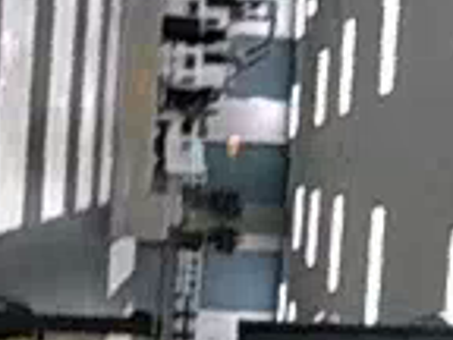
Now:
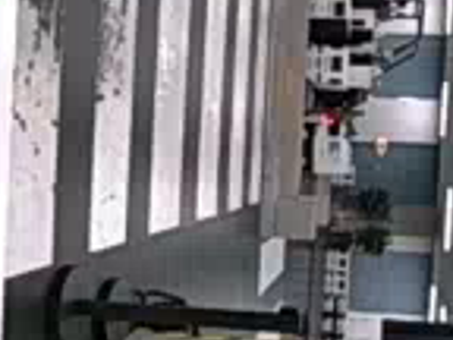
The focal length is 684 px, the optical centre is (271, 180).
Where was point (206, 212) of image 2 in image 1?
[51, 212]
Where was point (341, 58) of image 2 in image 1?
[194, 56]
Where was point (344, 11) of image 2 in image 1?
[198, 9]
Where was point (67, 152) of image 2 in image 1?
out of view
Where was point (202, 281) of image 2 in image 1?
[47, 285]
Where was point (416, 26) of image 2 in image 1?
[268, 28]
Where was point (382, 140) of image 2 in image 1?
[233, 140]
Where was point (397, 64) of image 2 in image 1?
[250, 65]
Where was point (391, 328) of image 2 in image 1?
[247, 329]
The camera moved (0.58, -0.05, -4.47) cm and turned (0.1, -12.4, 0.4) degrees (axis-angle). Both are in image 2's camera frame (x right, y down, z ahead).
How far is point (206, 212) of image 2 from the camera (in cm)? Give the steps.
Match in image 1: (51, 212)
Lens distortion: small
Corrected for the turn = (51, 212) rotated by (-0.1, 12.4, -0.4) degrees = (206, 213)
Shift in y = 213 - 212 = 1 px, too small to triangulate
Estimated depth ≈ 463.8 cm
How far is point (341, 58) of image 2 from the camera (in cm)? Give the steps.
Match in image 1: (194, 56)
Lens distortion: small
Corrected for the turn = (194, 56) rotated by (-0.1, 12.4, -0.4) degrees = (342, 57)
Shift in x = 342 - 341 = 1 px, too small to triangulate
Estimated depth ≈ 973.2 cm
